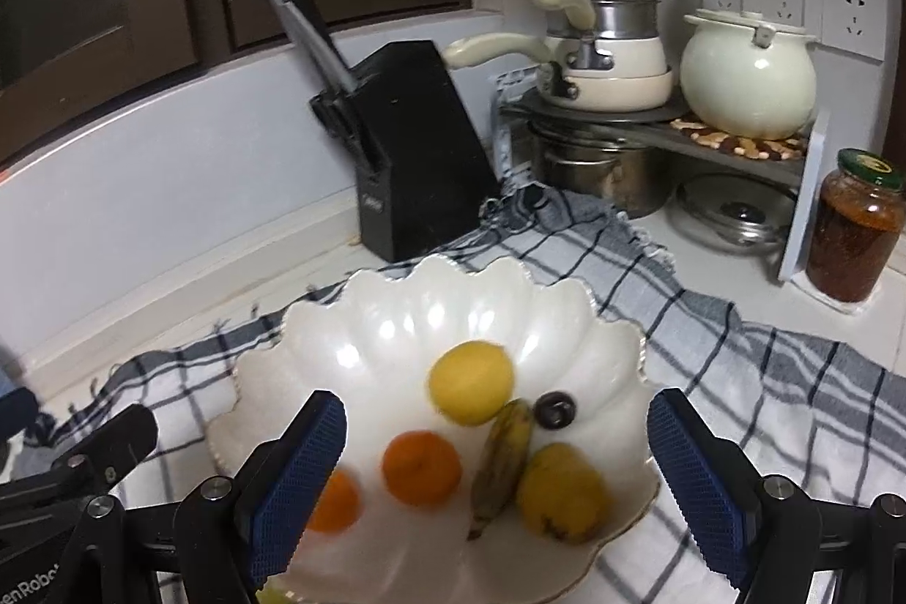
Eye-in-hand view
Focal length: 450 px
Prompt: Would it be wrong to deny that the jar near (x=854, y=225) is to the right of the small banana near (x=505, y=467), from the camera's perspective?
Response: Yes.

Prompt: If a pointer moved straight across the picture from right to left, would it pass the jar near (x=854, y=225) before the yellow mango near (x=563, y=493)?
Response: Yes.

